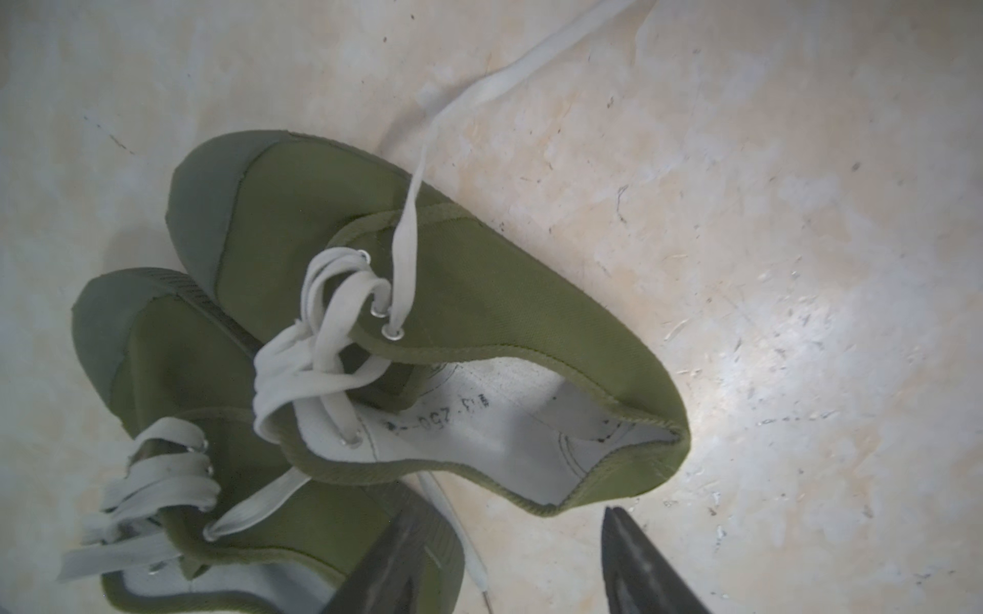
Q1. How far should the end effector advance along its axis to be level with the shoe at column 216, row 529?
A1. Roughly 2.9 cm.

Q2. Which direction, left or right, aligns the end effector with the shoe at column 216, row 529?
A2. Left.

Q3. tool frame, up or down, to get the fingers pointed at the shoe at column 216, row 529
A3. Down.

